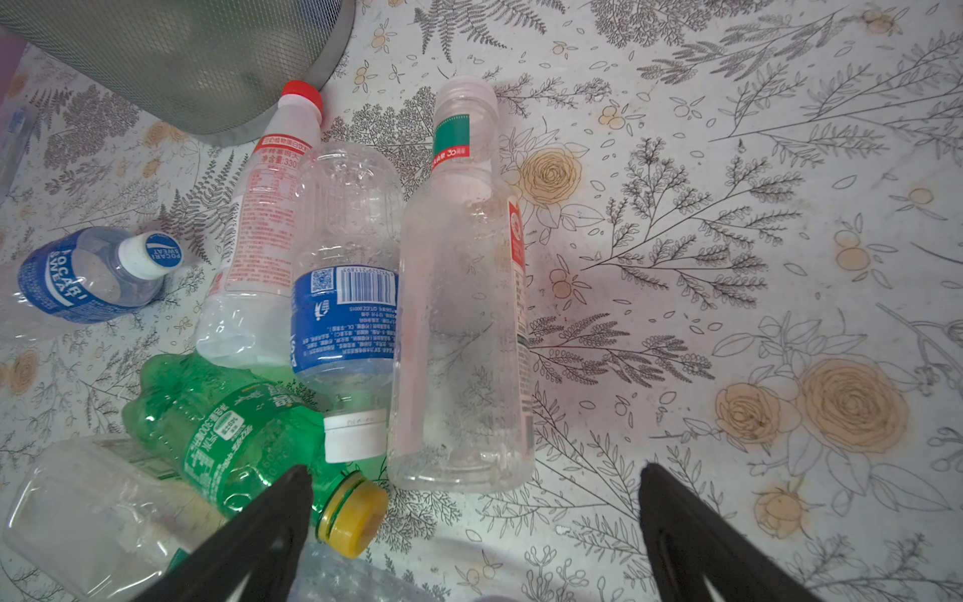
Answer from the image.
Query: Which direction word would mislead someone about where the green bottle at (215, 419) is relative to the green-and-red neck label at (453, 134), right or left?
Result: Right.
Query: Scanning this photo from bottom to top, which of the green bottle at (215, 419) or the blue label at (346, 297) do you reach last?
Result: The blue label.
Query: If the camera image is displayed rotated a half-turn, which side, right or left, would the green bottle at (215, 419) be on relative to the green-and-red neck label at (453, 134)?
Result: Right.
